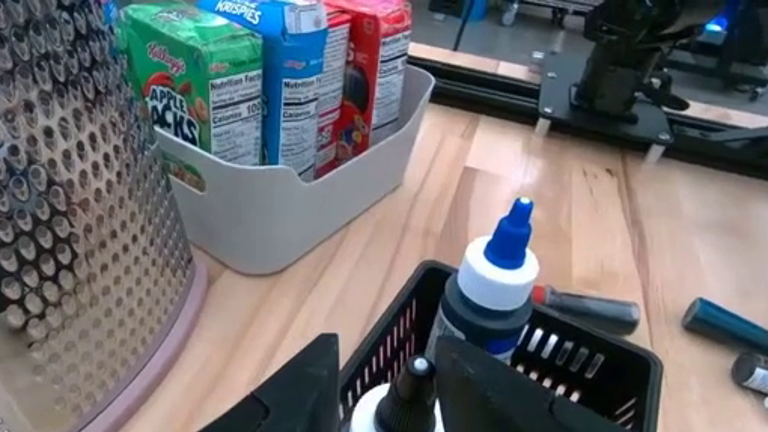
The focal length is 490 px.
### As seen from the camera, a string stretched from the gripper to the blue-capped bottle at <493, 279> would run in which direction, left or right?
right

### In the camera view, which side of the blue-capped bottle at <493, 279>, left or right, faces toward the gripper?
left

